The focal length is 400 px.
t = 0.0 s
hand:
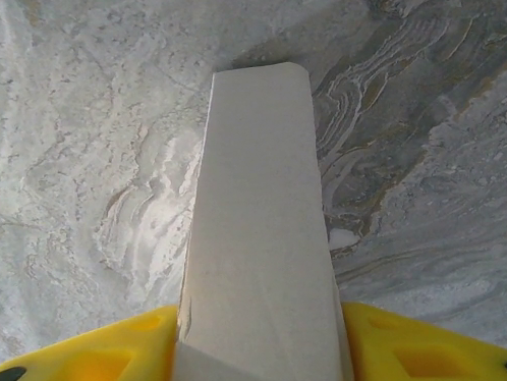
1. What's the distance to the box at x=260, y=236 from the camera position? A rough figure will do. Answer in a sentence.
The range from the camera to the box at x=260, y=236 is 3 in.
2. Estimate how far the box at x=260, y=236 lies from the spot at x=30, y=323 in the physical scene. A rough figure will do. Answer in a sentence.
The spot at x=30, y=323 and the box at x=260, y=236 sit about 10 in from each other.
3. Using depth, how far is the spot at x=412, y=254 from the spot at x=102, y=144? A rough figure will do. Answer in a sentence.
The actual distance between the spot at x=412, y=254 and the spot at x=102, y=144 is close to 7 in.
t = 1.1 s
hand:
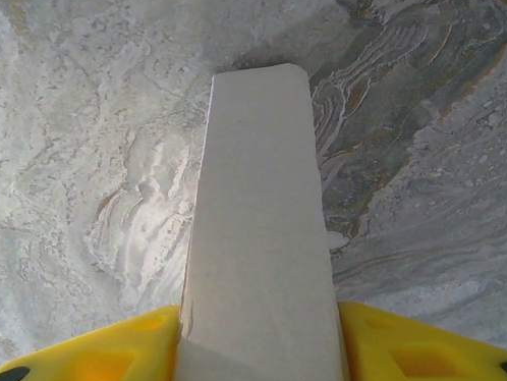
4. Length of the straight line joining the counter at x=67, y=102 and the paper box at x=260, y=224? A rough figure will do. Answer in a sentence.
The straight-line distance between the counter at x=67, y=102 and the paper box at x=260, y=224 is 3 in.
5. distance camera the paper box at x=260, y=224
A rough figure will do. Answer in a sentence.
The range from the camera to the paper box at x=260, y=224 is 4 in.
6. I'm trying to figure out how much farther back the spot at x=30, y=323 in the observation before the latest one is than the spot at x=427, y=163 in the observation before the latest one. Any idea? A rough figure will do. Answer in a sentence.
Relative to the spot at x=427, y=163 in the observation before the latest one, the spot at x=30, y=323 in the observation before the latest one is further back by 5 in.
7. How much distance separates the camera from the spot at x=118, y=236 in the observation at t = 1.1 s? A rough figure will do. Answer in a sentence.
The spot at x=118, y=236 in the observation at t = 1.1 s sits 8 in from the camera.
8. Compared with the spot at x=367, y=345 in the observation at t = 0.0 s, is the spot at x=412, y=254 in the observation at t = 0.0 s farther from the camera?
yes
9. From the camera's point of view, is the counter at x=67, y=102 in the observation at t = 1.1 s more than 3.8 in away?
yes
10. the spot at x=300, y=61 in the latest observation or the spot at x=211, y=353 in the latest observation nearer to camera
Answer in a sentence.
Of the spot at x=211, y=353 in the latest observation and the spot at x=300, y=61 in the latest observation, the one nearer the lens is the spot at x=211, y=353 in the latest observation.
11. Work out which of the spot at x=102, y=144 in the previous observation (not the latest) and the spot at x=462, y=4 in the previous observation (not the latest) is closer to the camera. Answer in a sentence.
Of the spot at x=102, y=144 in the previous observation (not the latest) and the spot at x=462, y=4 in the previous observation (not the latest), the camera is closer to the spot at x=462, y=4 in the previous observation (not the latest).
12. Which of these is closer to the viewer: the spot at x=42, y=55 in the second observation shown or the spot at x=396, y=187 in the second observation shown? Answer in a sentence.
Depth-wise, of the spot at x=42, y=55 in the second observation shown and the spot at x=396, y=187 in the second observation shown, the nearer is the spot at x=42, y=55 in the second observation shown.
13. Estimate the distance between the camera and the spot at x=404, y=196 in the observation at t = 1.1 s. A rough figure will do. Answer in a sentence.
The camera sees the spot at x=404, y=196 in the observation at t = 1.1 s at a depth of 7 in.
